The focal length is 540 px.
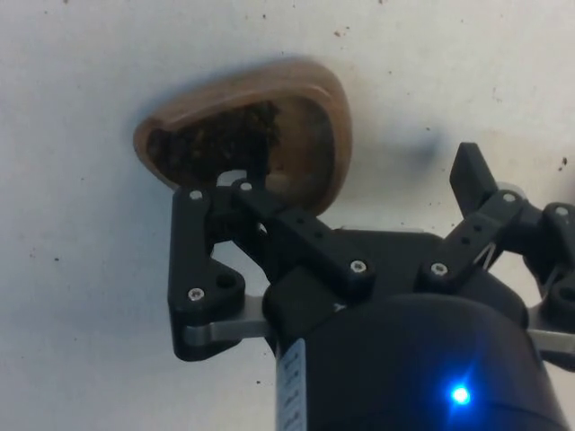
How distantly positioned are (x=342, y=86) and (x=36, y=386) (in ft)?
1.027

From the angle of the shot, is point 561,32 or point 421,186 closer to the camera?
point 561,32

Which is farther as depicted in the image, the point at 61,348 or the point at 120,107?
the point at 61,348

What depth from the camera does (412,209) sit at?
28.2cm

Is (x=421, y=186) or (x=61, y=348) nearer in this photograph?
(x=421, y=186)

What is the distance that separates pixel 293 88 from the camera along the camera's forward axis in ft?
0.695

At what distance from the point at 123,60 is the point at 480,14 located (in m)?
0.147

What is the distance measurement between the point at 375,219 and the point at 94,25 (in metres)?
0.160

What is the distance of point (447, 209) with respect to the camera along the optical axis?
0.925ft

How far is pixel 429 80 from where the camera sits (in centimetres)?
23.5

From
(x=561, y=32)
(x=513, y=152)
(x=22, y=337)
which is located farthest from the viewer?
(x=22, y=337)

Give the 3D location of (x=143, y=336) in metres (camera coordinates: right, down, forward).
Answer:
(-0.095, 0.072, 0.355)

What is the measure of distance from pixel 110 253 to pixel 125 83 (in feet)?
0.351

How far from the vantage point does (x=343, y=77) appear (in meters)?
0.235

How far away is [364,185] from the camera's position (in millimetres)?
273

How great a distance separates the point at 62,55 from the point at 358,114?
13.0 cm

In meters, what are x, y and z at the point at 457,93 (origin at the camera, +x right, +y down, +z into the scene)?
(0.073, -0.057, 0.239)

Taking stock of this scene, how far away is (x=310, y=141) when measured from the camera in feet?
0.762

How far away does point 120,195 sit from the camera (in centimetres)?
28.1

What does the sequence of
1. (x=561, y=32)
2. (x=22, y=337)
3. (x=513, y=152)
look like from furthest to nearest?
(x=22, y=337) → (x=513, y=152) → (x=561, y=32)

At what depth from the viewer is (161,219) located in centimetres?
29.1

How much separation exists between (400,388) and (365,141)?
0.557ft

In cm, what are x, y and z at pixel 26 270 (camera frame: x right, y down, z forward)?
(-15.3, 2.7, 32.0)
